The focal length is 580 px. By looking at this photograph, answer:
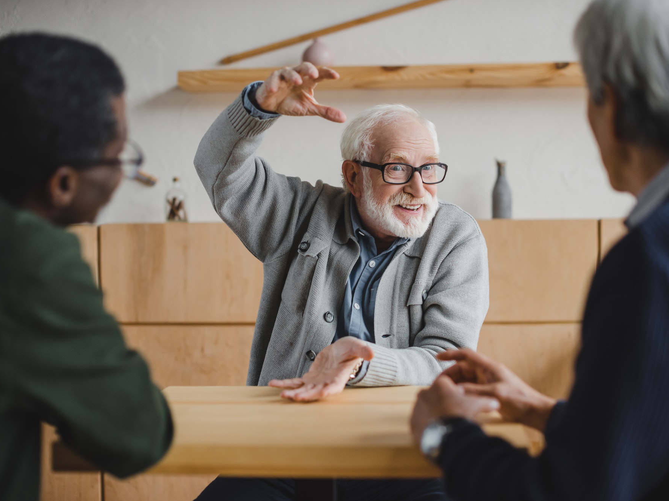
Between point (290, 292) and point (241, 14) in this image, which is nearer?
point (290, 292)

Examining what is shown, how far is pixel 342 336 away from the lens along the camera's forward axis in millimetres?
1600

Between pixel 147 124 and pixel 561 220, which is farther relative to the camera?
pixel 147 124

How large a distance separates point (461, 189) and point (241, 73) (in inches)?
50.4

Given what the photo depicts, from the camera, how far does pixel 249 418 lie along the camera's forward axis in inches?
36.8

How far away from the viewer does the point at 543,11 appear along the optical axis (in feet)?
9.95

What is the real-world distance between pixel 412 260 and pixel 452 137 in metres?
1.62

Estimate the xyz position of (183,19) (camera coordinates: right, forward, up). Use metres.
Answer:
(-0.82, 3.16, 1.25)

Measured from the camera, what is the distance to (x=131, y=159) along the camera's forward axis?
780 mm

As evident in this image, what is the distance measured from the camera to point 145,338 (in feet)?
9.02

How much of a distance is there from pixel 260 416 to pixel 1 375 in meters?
0.43

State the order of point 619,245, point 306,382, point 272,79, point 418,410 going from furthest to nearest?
point 272,79
point 306,382
point 418,410
point 619,245

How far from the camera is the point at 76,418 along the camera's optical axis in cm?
63

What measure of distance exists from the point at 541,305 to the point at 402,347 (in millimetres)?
1338

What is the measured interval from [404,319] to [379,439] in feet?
2.47

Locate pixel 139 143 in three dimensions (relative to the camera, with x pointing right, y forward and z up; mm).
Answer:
(-1062, 3192, 585)

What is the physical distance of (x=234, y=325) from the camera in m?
2.73

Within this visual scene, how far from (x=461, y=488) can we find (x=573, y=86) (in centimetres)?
286

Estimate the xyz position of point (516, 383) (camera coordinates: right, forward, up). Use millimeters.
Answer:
(305, 967, -223)

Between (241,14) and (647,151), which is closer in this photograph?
(647,151)

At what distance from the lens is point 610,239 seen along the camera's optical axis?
8.60ft

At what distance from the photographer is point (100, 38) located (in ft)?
10.6

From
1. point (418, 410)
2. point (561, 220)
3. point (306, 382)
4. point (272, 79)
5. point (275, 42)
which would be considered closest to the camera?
point (418, 410)
